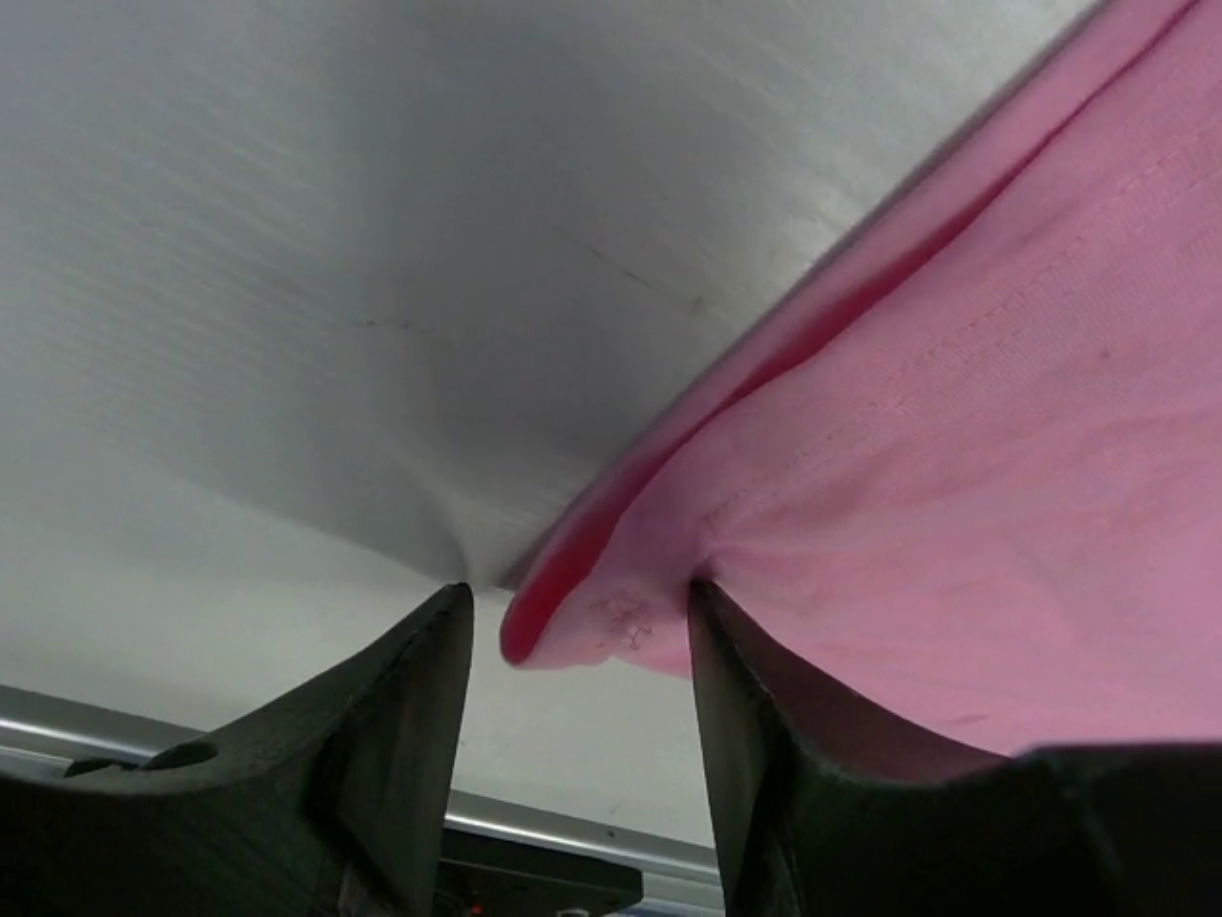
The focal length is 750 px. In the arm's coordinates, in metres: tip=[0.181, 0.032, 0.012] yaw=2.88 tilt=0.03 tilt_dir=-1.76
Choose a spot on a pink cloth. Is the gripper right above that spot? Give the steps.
Pink cloth: at (948, 472)
Where the gripper would land: (582, 587)
Error right in the image ≈ 0.063 m
Error up in the image ≈ 0.031 m
Image right, in the arm's axes = (cos(yaw), sin(yaw)) = (cos(2.88), sin(2.88)) = (-0.966, 0.259)
Image up, in the arm's axes = (-sin(yaw), cos(yaw)) = (-0.259, -0.966)
Move = error right × image right + error up × image up = 0.063 × (-0.966, 0.259) + 0.031 × (-0.259, -0.966) = (-0.069, -0.014) m
Target = tip + move = (0.181, 0.032) + (-0.069, -0.014) = (0.112, 0.018) m
Distance to move = √((-0.069)² + (-0.014)²) = 0.070 m
Lined up (within 0.02 m)? 0.070 ≥ 0.02, so no
